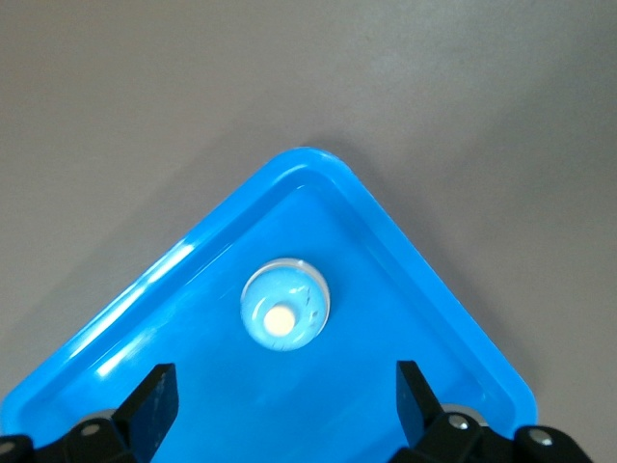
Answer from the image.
Checking: how far is point (451, 28) from my camera right now? Answer in centimetres. Answer in JSON.
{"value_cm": 25}
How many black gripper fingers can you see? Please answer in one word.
Two
Of the point near (284, 309) and point (97, 434), which is a longer way from the camera? Answer in JSON.
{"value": "point near (284, 309)"}
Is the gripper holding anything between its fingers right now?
No, it's open and empty.
Any idea how far the point near (284, 309) is from point (40, 258)? Answer in centimetres. Answer in JSON.
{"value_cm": 20}
What depth would a depth sensor at the camera report for point (462, 51)? Answer in centimetres. Answer in JSON.
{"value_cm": 25}
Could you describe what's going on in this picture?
A shiny bright blue tray sits on a plain grey-beige surface, with one rounded corner pointing toward the top of the view. Inside it is a small, round, light blue object with a whitish spot and a pale rim. Two black gripper fingers reach in from the bottom edge.
